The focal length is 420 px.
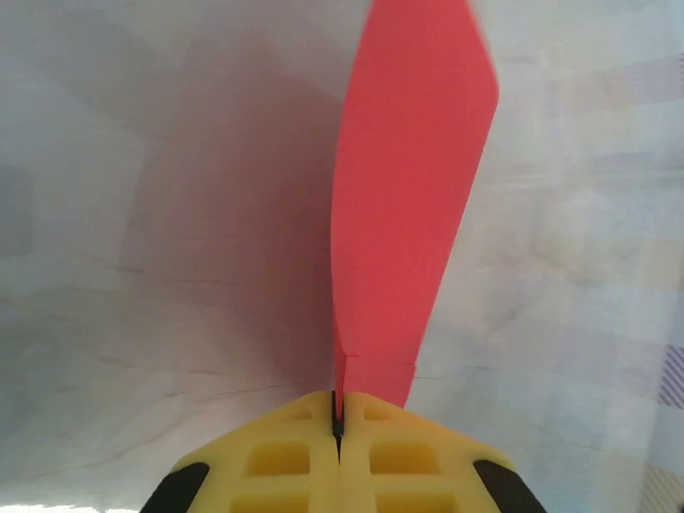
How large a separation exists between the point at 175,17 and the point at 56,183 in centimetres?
5.2

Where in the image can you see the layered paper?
[412, 214]

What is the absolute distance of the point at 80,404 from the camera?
9.9 centimetres

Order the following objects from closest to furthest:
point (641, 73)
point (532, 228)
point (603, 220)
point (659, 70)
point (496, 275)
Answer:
point (496, 275), point (532, 228), point (603, 220), point (641, 73), point (659, 70)

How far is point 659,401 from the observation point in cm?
55.1

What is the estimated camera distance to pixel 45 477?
3.76 inches

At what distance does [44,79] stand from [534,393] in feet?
0.981

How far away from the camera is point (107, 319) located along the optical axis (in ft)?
0.333

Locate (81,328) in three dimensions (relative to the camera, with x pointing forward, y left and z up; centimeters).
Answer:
(9.8, 6.0, -1.7)

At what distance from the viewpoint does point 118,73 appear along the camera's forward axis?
0.099 metres

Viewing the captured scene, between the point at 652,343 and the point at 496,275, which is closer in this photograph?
the point at 496,275

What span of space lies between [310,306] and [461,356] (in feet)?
0.339

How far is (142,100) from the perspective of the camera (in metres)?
0.103

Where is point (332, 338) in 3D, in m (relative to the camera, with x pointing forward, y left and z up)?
(0.152, 0.001, -0.029)

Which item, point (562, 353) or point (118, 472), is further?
point (562, 353)

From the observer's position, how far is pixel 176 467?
62mm

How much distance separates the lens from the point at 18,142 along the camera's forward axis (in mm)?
87

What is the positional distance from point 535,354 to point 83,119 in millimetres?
275
